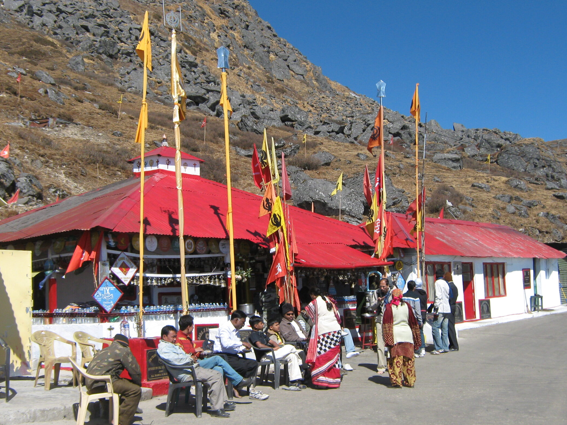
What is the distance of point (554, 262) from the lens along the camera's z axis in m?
26.8

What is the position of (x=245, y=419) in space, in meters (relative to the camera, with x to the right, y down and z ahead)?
(-0.46, 2.52, 6.97)

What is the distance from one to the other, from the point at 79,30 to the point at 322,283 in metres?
63.2

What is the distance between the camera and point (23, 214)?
17.6 metres

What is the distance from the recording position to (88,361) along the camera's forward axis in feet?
29.6

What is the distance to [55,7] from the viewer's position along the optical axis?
70247 millimetres

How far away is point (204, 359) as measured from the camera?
309 inches

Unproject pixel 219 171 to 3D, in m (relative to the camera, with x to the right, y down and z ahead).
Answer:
(-4.17, -2.69, 37.62)

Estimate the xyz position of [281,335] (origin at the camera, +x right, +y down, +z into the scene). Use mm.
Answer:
(-37, 2056, 9580)

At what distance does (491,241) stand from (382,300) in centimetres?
1393

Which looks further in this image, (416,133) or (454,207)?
(454,207)

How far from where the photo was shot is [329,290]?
15.6m

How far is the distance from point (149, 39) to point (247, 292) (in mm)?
6356

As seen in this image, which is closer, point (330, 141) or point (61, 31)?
point (330, 141)

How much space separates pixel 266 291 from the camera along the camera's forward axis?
13647mm

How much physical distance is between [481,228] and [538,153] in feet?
123

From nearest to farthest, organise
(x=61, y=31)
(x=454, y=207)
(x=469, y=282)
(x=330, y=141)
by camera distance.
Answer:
(x=469, y=282) → (x=454, y=207) → (x=330, y=141) → (x=61, y=31)

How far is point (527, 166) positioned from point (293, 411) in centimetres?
5585

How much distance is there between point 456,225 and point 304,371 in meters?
16.2

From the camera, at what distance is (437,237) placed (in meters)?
20.0

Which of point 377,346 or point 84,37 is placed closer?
point 377,346

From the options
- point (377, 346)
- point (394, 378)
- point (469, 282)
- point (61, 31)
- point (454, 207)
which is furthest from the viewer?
point (61, 31)

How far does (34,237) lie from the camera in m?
12.6
